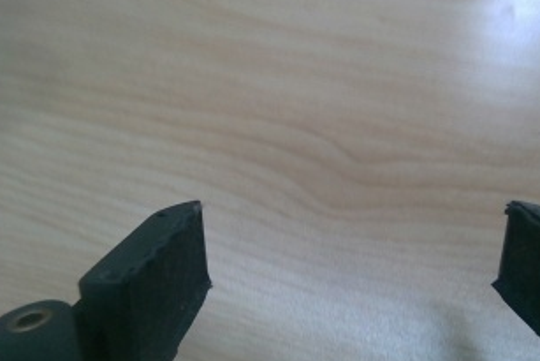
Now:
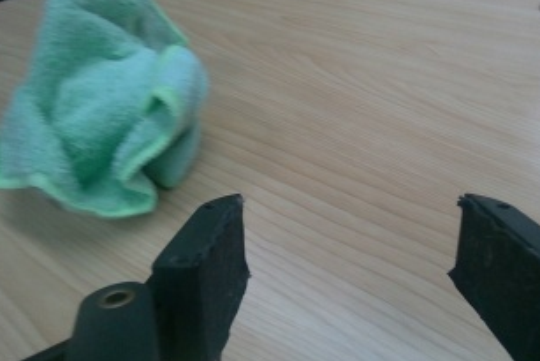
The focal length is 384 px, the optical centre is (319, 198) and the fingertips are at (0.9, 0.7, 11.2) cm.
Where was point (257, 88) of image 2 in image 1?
[45, 27]
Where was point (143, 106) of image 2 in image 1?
out of view
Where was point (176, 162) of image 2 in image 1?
out of view
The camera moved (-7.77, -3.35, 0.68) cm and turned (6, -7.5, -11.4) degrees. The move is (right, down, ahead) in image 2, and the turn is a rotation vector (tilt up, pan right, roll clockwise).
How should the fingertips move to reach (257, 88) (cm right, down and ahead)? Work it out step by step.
Match in image 1: (45, 27)
Lens distortion: small
Corrected for the turn = (45, 27) rotated by (-6, 7.5, 11.4) degrees = (154, 43)
Disparity in x = 154 − 257 = -103 px
Pixels from centre = 154 − 319 = -165 px
Depth = (focal length × move right − pixels from centre × move ahead) / disparity = (384 × (-7.77) − (-165) × 0.68) / (-103) = (-2983.68 − (-112.2)) / (-103) = -2871.48 / (-103) = 27.9 cm
Right of the camera = (x − centre x) × depth / focal length = (257 − 319) × 27.9 / 384 = -4.5 cm
Down from the camera = (y − centre y) × depth / focal length = (88 − 198) × 27.9 / 384 = -8.0 cm
Offset = (right, down, depth) − fingertips = (-4.5, -8.0, 27.9) − (0.9, 0.7, 11.2) = (-5.4, -8.7, 16.7) cm
Would the fingertips close on that exact spot? no
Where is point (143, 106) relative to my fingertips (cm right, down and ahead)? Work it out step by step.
Match in image 1: out of view, so can't triangulate
Estimated depth ≈ 17.9 cm
Right of the camera = (x − centre x) × depth / focal length = (143 − 319) × 17.9 / 384 = -8.2 cm
Down from the camera = (y − centre y) × depth / focal length = (106 − 198) × 17.9 / 384 = -4.3 cm
Offset = (right, down, depth) − fingertips = (-8.2, -4.3, 17.9) − (0.9, 0.7, 11.2) = (-9.1, -5.0, 6.7) cm
Would the fingertips close on that exact spot? no
